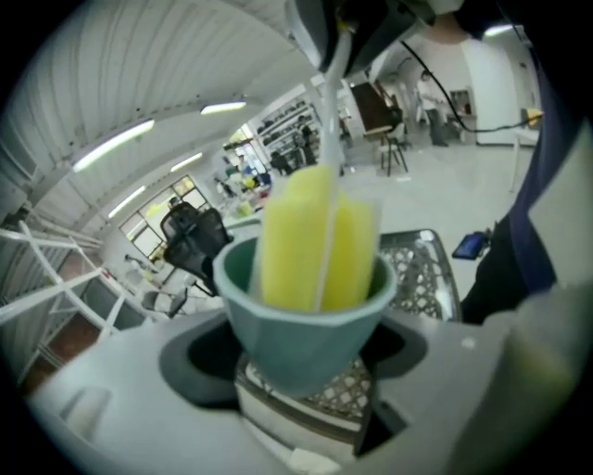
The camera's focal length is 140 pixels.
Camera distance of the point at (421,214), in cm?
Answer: 122.1 centimeters, roughly.
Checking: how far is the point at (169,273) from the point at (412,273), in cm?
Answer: That's roughly 625.3 centimeters.
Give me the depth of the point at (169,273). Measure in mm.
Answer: Maybe 3910 millimeters.
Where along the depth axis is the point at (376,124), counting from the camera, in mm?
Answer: I'd estimate 2319 millimeters.
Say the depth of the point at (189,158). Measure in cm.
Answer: Looks like 339.8 centimeters.
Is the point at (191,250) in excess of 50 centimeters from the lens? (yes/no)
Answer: yes
